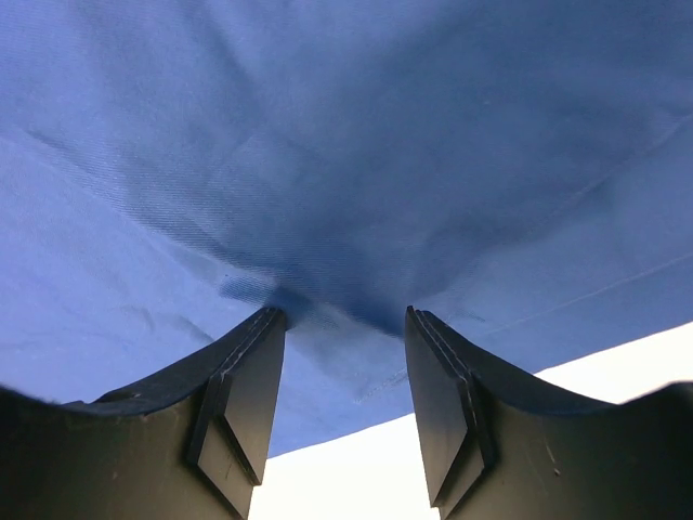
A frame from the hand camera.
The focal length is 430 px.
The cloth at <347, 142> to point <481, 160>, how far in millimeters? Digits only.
44

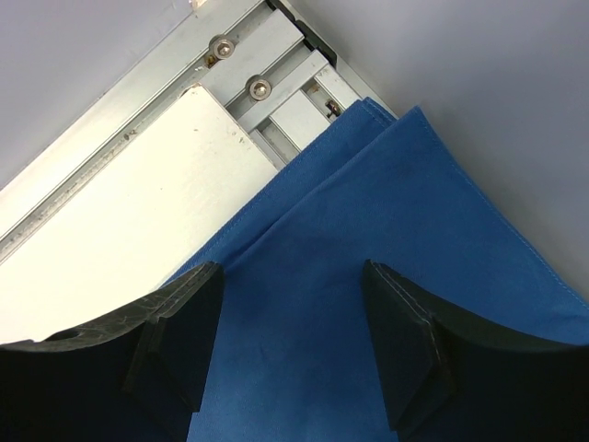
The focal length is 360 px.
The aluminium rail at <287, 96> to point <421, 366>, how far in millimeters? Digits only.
139

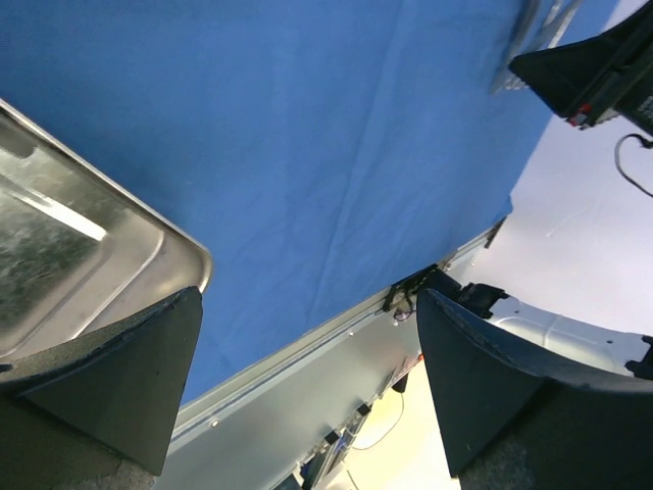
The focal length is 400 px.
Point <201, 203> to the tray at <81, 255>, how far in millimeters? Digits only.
75

